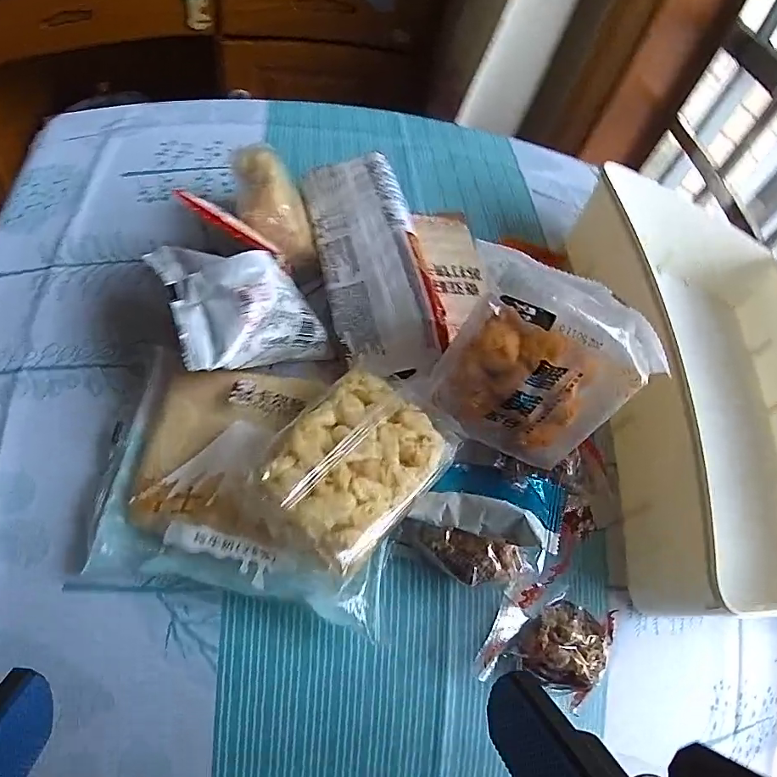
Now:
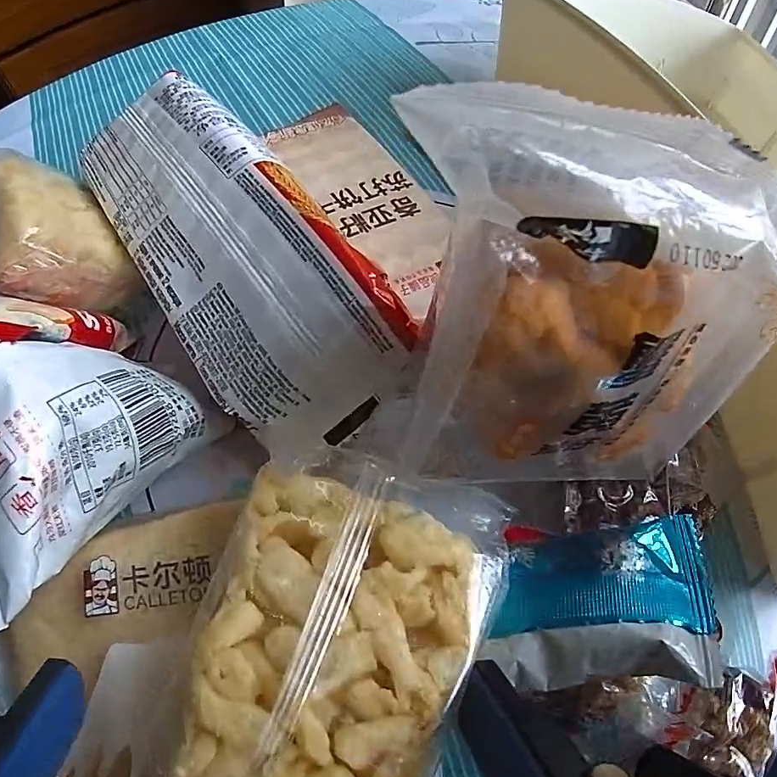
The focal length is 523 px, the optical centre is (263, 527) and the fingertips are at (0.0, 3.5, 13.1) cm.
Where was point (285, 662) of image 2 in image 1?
[338, 440]
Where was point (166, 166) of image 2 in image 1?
[358, 208]
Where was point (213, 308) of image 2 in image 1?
[355, 291]
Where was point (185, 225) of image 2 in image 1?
[357, 244]
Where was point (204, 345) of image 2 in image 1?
[343, 306]
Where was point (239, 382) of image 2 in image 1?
[354, 330]
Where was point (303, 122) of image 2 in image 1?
[436, 216]
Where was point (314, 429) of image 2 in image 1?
[382, 369]
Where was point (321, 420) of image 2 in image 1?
[387, 367]
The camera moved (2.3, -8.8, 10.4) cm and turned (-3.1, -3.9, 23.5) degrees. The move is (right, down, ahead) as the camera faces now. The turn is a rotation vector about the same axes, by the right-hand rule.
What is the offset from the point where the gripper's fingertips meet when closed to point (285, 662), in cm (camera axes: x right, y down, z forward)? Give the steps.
Match in image 1: (338, 440)
Lens distortion: small
With the camera's turn undone = (338, 440) rotated by (3.1, 3.9, -23.5) degrees = (327, 380)
Shift in y = 380 - 662 = -282 px
Pixels from centre = 380 - 527 = -147 px
Depth = (focal length * move down - pixels from centre * move ahead) / shift = (523 * (-8.8) - (-147) * 10.4) / (-282) = (-4602.4 - (-1528.8)) / (-282) = -3073.6 / (-282) = 10.9 cm
Right of the camera = (x - centre x) * depth / focal length = (285 - 263) * 10.9 / 523 = 0.5 cm
Down from the camera = (y - centre y) * depth / focal length = (662 - 527) * 10.9 / 523 = 2.8 cm
Offset = (right, down, depth) - fingertips = (0.5, 2.8, 10.9) - (0.0, 3.5, 13.1) = (0.5, -0.7, -2.2) cm
Between the fingers? maybe
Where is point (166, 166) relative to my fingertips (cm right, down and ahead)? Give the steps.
Match in image 1: (358, 208)
Lens distortion: too large to triangulate
Estimated depth ~ 14.2 cm
Right of the camera ~ -3.2 cm
Down from the camera ~ -12.1 cm
Offset = (right, down, depth) - fingertips = (-3.2, -12.1, 14.2) - (0.0, 3.5, 13.1) = (-3.2, -15.6, 1.1) cm
Between the fingers? no
